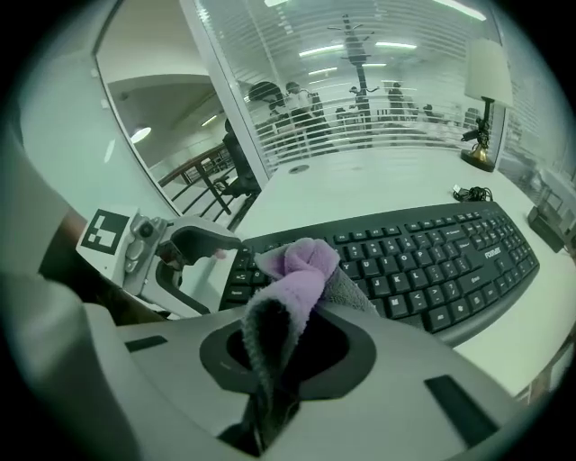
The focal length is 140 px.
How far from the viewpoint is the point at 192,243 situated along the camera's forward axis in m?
0.176

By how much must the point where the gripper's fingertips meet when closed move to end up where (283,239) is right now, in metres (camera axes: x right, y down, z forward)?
(-0.002, -0.042, 0.069)

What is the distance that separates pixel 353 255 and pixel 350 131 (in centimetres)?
47.3

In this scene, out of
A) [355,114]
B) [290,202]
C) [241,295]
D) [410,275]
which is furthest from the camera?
[355,114]

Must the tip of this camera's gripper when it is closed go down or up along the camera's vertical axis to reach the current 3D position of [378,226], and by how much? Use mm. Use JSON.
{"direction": "up", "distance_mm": 58}

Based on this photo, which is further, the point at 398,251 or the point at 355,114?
the point at 355,114

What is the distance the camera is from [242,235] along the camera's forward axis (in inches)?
9.89

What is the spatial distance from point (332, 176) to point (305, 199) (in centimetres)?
11.2

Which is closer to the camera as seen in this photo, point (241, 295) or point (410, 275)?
point (410, 275)

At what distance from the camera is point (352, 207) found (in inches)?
8.49

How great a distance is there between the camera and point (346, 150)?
433mm

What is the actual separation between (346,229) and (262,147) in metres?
0.504

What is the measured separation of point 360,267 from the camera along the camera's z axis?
12.1 cm

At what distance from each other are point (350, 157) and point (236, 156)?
1.199 meters

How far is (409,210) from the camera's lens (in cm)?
14.2

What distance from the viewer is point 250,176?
52.61 inches

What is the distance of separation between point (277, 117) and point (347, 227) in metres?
0.484

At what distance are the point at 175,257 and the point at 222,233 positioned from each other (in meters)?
0.092

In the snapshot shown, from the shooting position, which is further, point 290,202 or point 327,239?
point 290,202

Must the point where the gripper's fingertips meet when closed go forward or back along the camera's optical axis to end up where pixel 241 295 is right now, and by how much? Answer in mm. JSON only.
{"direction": "forward", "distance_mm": 27}

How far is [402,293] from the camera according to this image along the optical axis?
9.0 cm

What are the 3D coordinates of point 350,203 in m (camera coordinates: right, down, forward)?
(0.106, -0.047, 0.223)

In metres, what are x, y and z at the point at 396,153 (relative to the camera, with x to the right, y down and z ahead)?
(0.335, -0.244, 0.328)

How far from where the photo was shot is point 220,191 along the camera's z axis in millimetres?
1751

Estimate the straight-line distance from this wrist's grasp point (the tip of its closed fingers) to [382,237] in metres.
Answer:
0.120

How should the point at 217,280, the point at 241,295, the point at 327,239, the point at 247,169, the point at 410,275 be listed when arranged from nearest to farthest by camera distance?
the point at 410,275
the point at 241,295
the point at 327,239
the point at 217,280
the point at 247,169

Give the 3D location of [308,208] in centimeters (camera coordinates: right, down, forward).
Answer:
(3.4, -4.2, 24.9)
